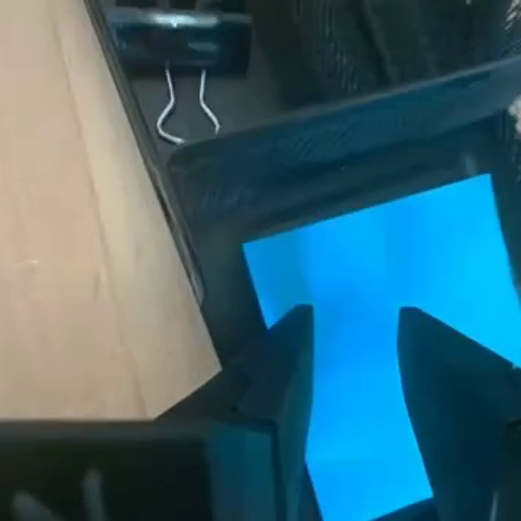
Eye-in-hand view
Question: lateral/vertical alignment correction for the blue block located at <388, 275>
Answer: Right: 0.008 meters, up: 0.010 meters

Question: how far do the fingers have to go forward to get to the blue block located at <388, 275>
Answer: About 0.013 meters

